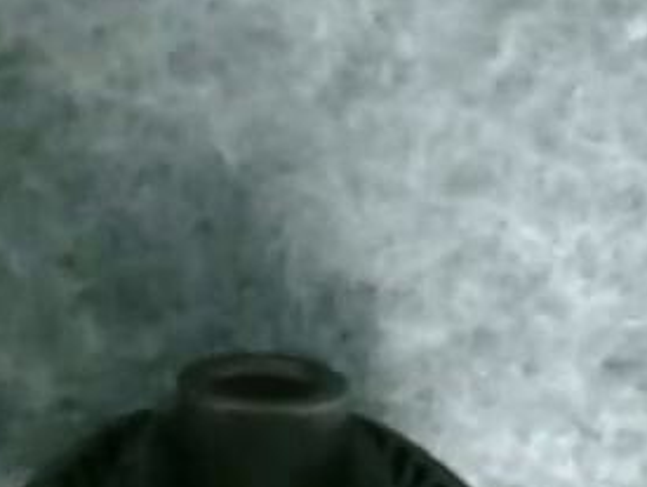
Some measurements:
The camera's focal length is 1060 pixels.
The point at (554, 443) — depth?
12.7 cm.
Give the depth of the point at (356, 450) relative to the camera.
11.2 cm.
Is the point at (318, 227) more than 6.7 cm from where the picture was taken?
Yes.
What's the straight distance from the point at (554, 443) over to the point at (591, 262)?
2.2 cm.
